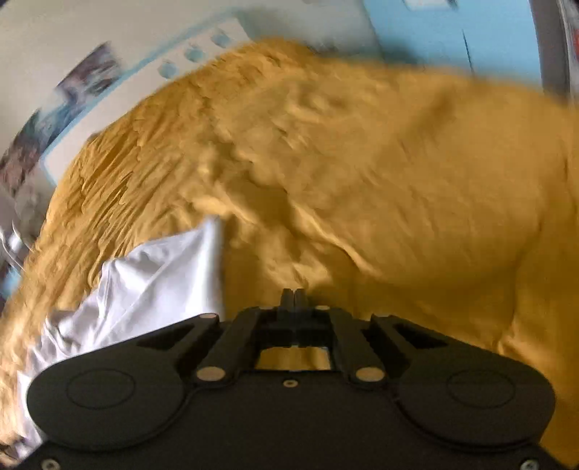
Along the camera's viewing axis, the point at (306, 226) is 210 millimetres out.
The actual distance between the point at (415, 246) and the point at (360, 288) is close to 43 millimetres.
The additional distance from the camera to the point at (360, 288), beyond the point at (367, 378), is 97 millimetres.
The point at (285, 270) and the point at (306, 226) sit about 46 millimetres from each other.
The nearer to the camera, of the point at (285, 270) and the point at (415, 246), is the point at (415, 246).
